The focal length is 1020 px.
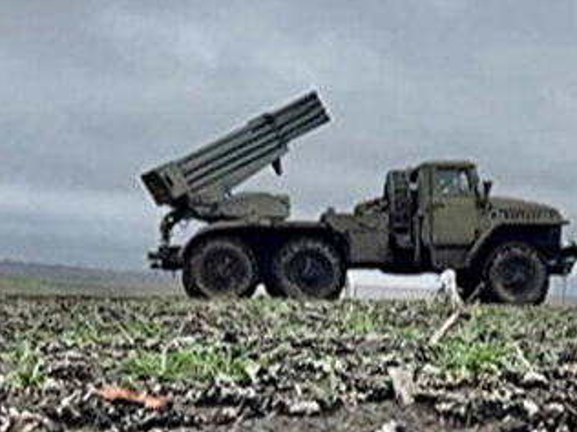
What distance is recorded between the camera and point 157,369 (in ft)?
14.0

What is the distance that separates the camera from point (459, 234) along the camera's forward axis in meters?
17.4

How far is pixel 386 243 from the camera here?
58.6 feet

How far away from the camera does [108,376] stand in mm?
4308

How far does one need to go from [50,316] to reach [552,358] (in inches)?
213

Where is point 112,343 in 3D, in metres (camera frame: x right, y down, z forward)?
(-1.02, 0.75, 6.20)

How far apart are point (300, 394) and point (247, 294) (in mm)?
13626

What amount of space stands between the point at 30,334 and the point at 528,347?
331cm

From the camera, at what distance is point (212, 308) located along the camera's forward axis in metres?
11.1

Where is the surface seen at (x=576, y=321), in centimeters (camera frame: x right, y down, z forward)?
(257, 95, 893)

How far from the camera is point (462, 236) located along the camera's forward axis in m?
17.4

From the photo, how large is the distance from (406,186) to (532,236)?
2377 mm

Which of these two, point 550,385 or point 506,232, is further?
point 506,232

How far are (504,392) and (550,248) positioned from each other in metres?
14.6

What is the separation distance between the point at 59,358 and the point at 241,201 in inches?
537

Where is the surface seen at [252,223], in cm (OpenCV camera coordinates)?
(-57, 13, 1744)

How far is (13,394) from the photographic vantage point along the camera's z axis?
376 centimetres

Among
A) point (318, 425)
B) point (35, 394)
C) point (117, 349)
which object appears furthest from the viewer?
point (117, 349)

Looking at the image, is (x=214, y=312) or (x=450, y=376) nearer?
(x=450, y=376)

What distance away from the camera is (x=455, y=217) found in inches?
683

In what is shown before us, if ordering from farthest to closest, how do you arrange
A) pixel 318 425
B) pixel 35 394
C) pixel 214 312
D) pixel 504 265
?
pixel 504 265
pixel 214 312
pixel 35 394
pixel 318 425

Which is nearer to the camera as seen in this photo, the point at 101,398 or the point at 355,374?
the point at 101,398

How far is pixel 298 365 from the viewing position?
4615 mm
